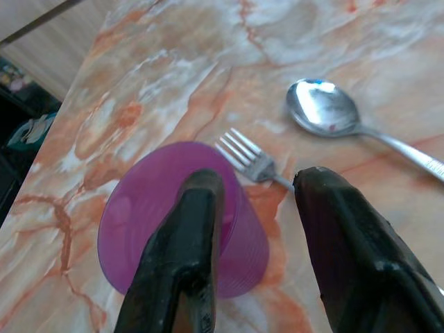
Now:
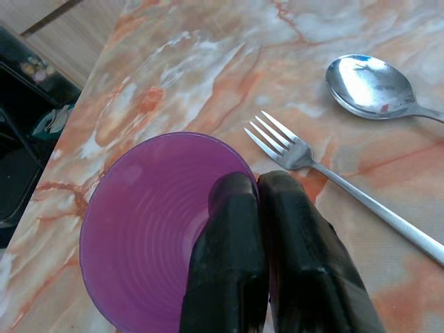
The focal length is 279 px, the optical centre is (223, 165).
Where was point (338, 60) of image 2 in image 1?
[296, 83]
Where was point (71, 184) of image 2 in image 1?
[51, 197]
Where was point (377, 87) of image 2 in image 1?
[328, 108]
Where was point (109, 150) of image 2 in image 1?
[89, 164]
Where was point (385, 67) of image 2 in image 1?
[335, 91]
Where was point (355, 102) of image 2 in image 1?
[310, 121]
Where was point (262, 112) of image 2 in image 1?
[232, 128]
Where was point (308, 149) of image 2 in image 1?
[271, 162]
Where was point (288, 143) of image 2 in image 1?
[254, 157]
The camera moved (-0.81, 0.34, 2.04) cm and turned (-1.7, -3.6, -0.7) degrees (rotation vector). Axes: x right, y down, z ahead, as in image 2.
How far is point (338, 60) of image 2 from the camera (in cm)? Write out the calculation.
Match in image 1: (296, 83)
Lens distortion: small
Corrected for the turn = (296, 83) rotated by (1.7, 3.6, 0.7) degrees = (317, 73)
Disparity in x = 317 - 338 = -21 px
Pixels from centre = 317 - 223 = 94 px
Depth = (focal length * move right - pixels from centre * move ahead) / disparity = (279 * (-0.81) - 94 * 2.04) / (-21) = (-225.99 - 191.76) / (-21) = -417.75 / (-21) = 19.9 cm
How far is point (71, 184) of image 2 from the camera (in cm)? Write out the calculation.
Match in image 1: (51, 197)
Lens distortion: small
Corrected for the turn = (51, 197) rotated by (1.7, 3.6, 0.7) degrees = (74, 186)
Disparity in x = 74 - 71 = 3 px, too small to triangulate
Depth by eye: about 31.2 cm
